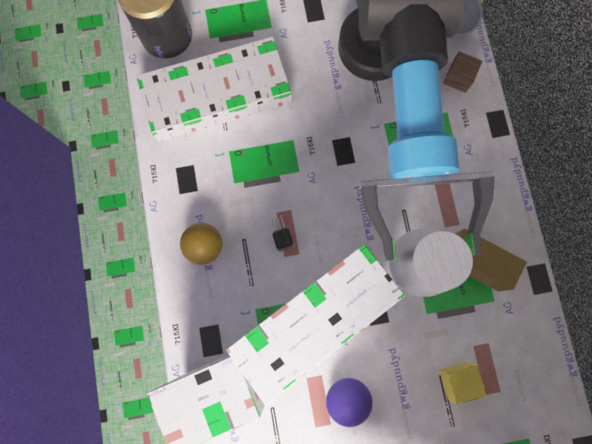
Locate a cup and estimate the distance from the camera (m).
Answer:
[430,262], 0.420 m

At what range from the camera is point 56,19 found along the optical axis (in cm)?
148.9

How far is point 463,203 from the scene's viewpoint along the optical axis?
2.315ft

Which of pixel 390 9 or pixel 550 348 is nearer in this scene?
pixel 390 9

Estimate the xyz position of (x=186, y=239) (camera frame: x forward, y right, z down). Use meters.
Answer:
(0.647, -0.136, 0.022)

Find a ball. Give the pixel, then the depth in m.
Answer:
(200, 243), 0.643 m

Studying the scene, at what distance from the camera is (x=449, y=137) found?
0.453m

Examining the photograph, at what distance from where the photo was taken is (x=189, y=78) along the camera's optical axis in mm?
701

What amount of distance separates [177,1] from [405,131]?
371 millimetres

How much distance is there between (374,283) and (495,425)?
1.058 ft

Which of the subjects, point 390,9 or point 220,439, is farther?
point 220,439

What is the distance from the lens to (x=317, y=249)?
696 mm

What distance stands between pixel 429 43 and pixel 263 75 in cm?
29.6

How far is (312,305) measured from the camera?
472 millimetres

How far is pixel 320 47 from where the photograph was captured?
748mm

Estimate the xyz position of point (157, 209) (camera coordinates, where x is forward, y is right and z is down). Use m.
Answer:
(0.706, -0.188, -0.017)

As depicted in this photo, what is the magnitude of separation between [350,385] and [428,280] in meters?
0.253

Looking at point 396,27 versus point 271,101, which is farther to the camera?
point 271,101

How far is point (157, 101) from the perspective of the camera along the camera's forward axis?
0.695 meters
